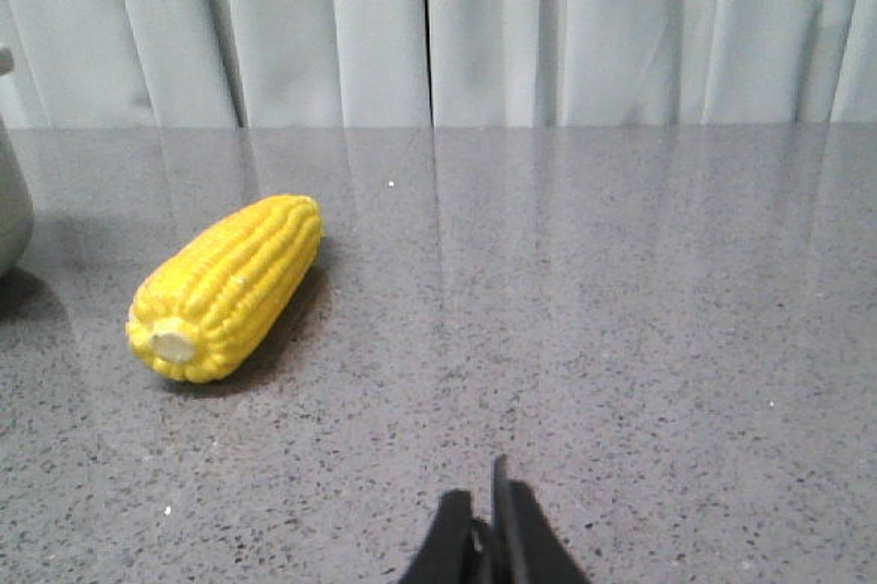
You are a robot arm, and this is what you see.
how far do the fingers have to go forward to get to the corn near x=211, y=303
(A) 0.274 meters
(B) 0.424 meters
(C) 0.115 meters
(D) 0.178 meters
(D) 0.178 meters

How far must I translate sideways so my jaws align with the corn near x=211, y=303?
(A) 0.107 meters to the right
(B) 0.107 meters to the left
(B) 0.107 meters to the left

